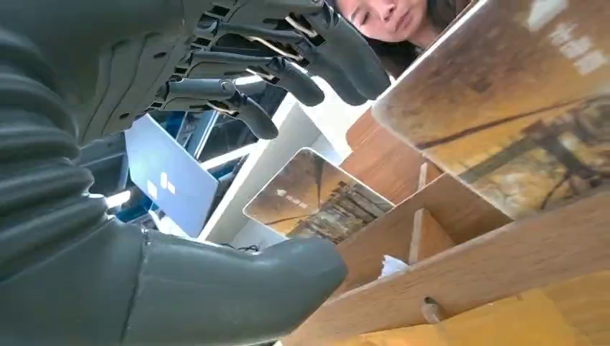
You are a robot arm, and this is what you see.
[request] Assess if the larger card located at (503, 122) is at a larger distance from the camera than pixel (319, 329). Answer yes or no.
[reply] No
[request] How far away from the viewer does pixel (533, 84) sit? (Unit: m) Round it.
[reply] About 0.04 meters
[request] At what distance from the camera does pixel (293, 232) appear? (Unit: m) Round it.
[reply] About 0.14 meters
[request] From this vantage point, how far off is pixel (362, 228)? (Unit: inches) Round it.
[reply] About 5 inches
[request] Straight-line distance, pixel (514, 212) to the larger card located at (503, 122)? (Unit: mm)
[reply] About 23 millimeters
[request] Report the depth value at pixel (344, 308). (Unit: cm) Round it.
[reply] About 11 centimeters
